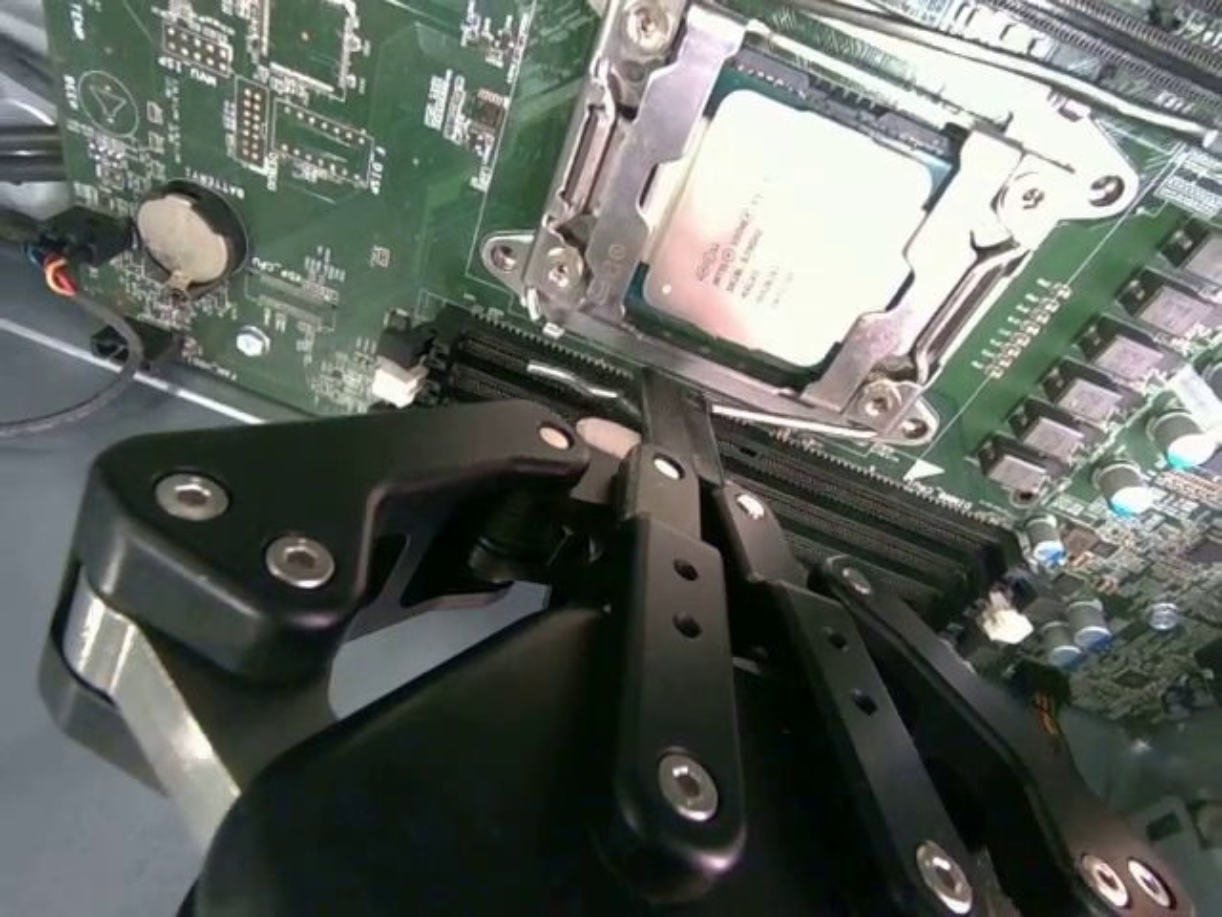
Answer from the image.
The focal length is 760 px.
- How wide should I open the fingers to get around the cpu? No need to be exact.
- My estimate is 4 centimetres.
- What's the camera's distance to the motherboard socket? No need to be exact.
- 13 centimetres or so.
